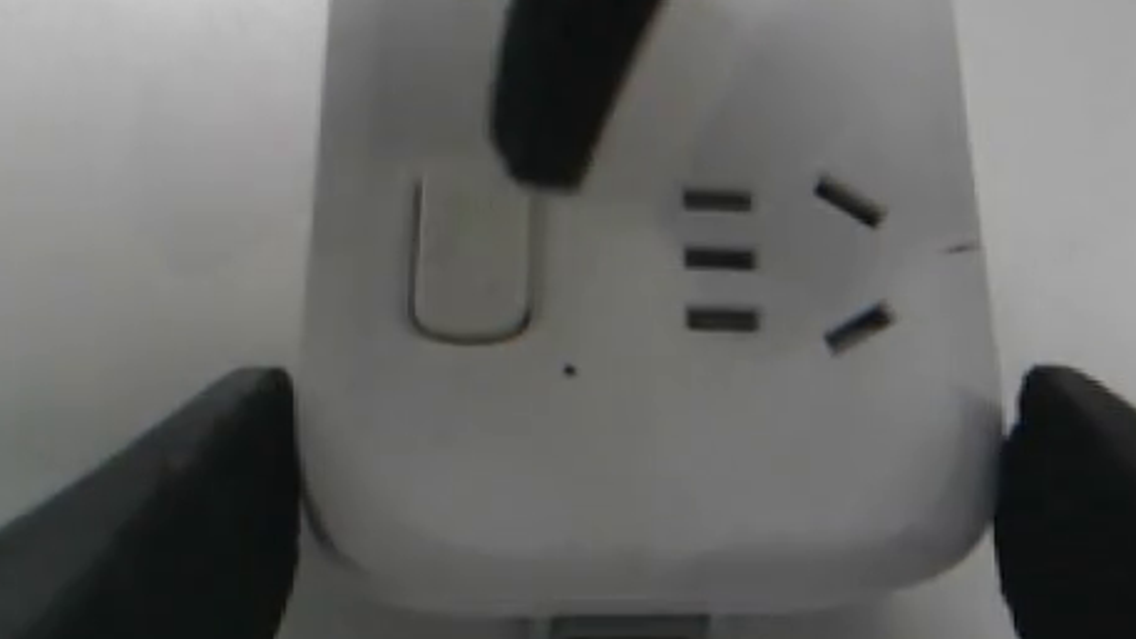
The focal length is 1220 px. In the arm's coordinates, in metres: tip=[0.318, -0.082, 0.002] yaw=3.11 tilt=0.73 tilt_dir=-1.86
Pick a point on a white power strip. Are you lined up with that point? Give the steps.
White power strip: pixel (692, 386)
Spot straight below the gripper: (663, 507)
Gap right in the picture ≈ 0.000 m
Gap up in the picture ≈ 0.010 m
Picture right, in the arm's axes = (cos(yaw), sin(yaw)) = (cos(3.11), sin(3.11)) = (-1.000, 0.032)
Picture up, in the arm's axes = (-sin(yaw), cos(yaw)) = (-0.032, -1.000)
Move = gap right * picture right + gap up * picture up = 0.000 * (-1.000, 0.032) + 0.010 * (-0.032, -1.000) = (0.000, -0.010) m
New position = tip + move = (0.318, -0.082) + (0.000, -0.010) = (0.318, -0.092) m
Distance to move = sqrt(0.000^2 + (-0.010)^2) = 0.010 m
Lined up (within 0.02 m)? 0.010 < 0.02, so yes
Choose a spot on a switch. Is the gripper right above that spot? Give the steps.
Switch: pixel (478, 217)
Spot straight below the gripper: (663, 507)
Gap right in the picture ≈ -0.021 m
Gap up in the picture ≈ 0.025 m
Picture right, in the arm's axes = (cos(yaw), sin(yaw)) = (cos(3.11), sin(3.11)) = (-1.000, 0.032)
Picture up, in the arm's axes = (-sin(yaw), cos(yaw)) = (-0.032, -1.000)
Move = gap right * picture right + gap up * picture up = -0.021 * (-1.000, 0.032) + 0.025 * (-0.032, -1.000) = (0.020, -0.026) m
New position = tip + move = (0.318, -0.082) + (0.020, -0.026) = (0.338, -0.108) m
Distance to move = sqrt(0.020^2 + (-0.026)^2) = 0.033 m
Lined up (within 0.02 m)? 0.033 >= 0.02, so no
